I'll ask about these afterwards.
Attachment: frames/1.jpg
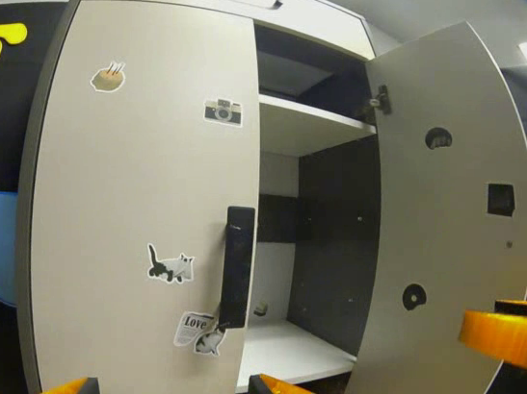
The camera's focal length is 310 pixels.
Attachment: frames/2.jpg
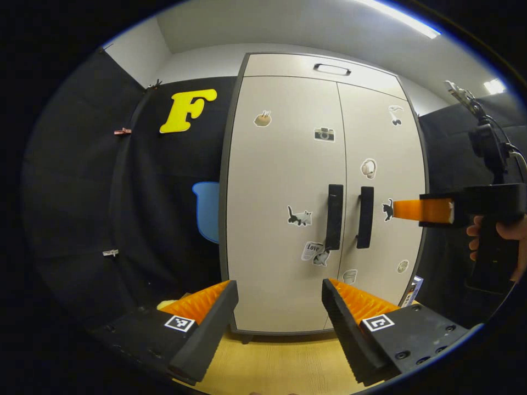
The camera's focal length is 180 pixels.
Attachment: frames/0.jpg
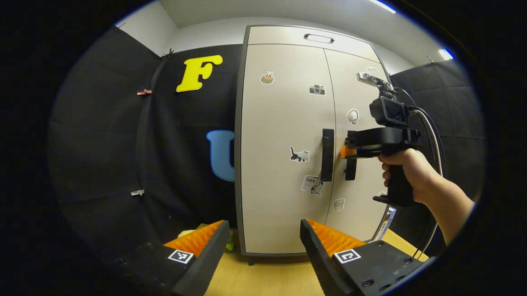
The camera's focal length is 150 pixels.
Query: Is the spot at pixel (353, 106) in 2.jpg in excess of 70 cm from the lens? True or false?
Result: False
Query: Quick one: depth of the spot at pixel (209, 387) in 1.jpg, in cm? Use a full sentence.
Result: The photo places the spot at pixel (209, 387) in 1.jpg at a depth of 32.9 cm.
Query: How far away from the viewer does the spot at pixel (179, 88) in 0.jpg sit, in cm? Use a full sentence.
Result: The spot at pixel (179, 88) in 0.jpg has a depth from the camera of 75.7 cm.
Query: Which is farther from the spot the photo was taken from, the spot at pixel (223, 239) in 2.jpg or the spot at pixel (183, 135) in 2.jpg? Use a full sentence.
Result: Out of the spot at pixel (223, 239) in 2.jpg and the spot at pixel (183, 135) in 2.jpg, the one further from the camera is the spot at pixel (183, 135) in 2.jpg.
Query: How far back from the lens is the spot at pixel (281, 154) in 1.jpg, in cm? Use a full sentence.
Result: The range from the camera to the spot at pixel (281, 154) in 1.jpg is 73.9 cm.
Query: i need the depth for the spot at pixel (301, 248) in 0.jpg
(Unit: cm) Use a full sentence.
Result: The distance from the camera to the spot at pixel (301, 248) in 0.jpg is 39.6 cm.
